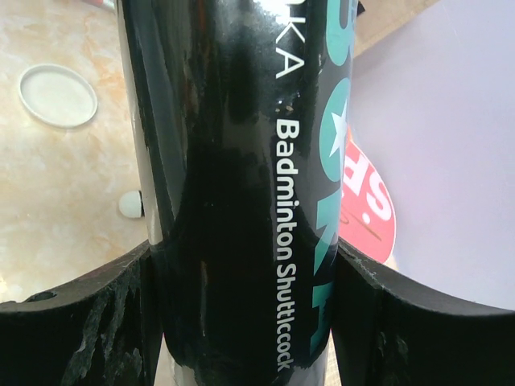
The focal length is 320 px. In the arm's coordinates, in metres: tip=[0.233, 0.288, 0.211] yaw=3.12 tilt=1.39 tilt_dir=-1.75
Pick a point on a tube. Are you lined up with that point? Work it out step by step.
Tube: pixel (242, 161)
Spot straight below the gripper: (110, 291)
Gap right in the image: about -0.049 m, after correcting for the viewing angle (in raw pixels, the point is right of the landing spot)
Gap up in the image: about -0.005 m, after correcting for the viewing angle (in raw pixels, the point is above the landing spot)
Image right, in the arm's axes = (cos(yaw), sin(yaw)) = (cos(3.12), sin(3.12)) = (-1.000, 0.022)
Image up, in the arm's axes = (-sin(yaw), cos(yaw)) = (-0.022, -1.000)
Move = gap right * image right + gap up * image up = -0.049 * (-1.000, 0.022) + (-0.005) * (-0.022, -1.000) = (0.049, 0.004) m
Target = tip + move = (0.233, 0.288) + (0.049, 0.004) = (0.282, 0.292) m
Distance to move = sqrt(0.049^2 + 0.004^2) = 0.049 m
Lined up (within 0.02 m)? 0.049 >= 0.02, so no
